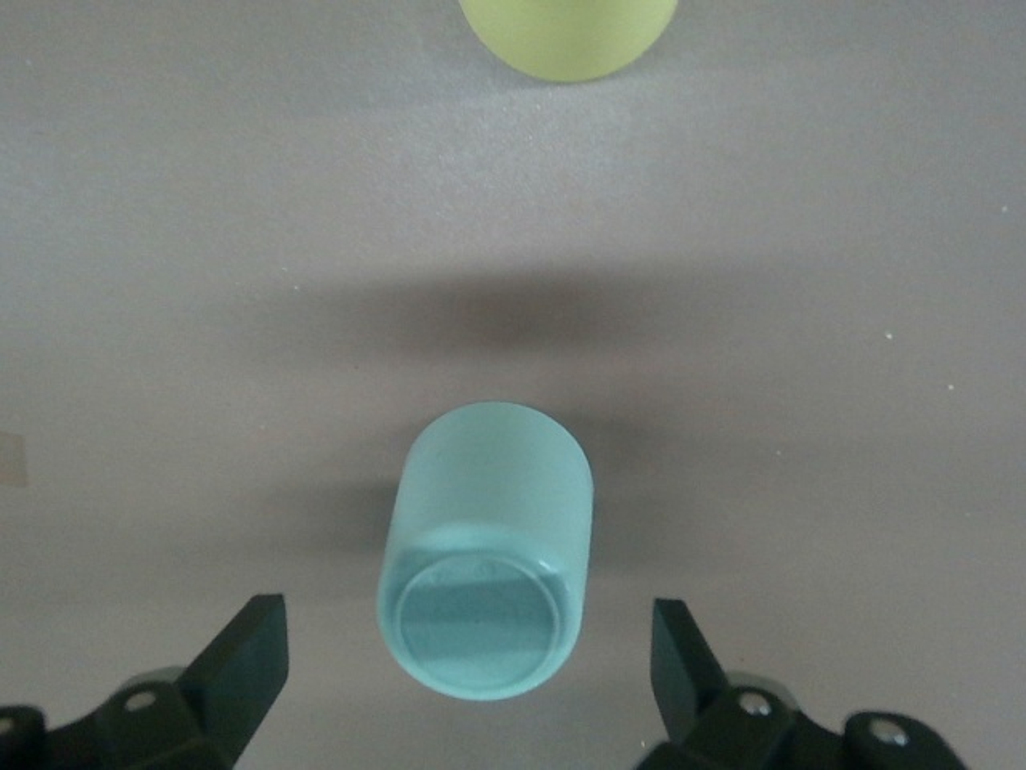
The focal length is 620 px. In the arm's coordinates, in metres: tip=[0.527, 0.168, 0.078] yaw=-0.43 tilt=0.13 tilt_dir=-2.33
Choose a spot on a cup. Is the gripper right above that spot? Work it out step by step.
Cup: at (481, 571)
Where the gripper would land: (476, 609)
Offset right in the image: about 0.002 m
Offset up in the image: about 0.011 m
Image right, in the arm's axes = (cos(yaw), sin(yaw)) = (cos(-0.43), sin(-0.43)) = (0.909, -0.417)
Image up, in the arm's axes = (-sin(yaw), cos(yaw)) = (0.417, 0.909)
Move = offset right * image right + offset up * image up = 0.002 * (0.909, -0.417) + 0.011 * (0.417, 0.909) = (0.006, 0.009) m
Goal = tip + move = (0.527, 0.168) + (0.006, 0.009) = (0.533, 0.177) m
Distance to move = sqrt(0.006^2 + 0.009^2) = 0.011 m
Lined up (within 0.02 m)? 0.011 < 0.02, so yes
